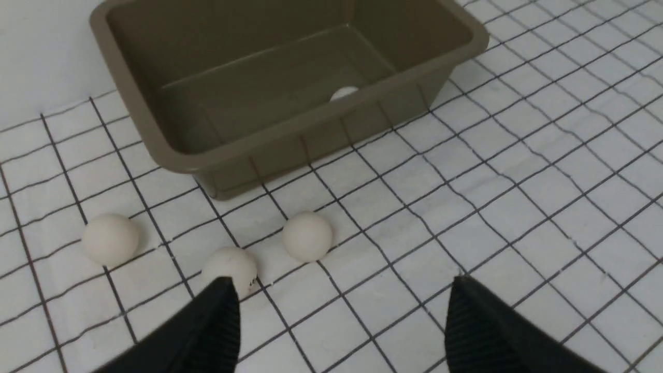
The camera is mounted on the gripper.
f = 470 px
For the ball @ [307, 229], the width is 40 millimetres.
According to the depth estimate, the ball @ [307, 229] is 363 millimetres from the camera.
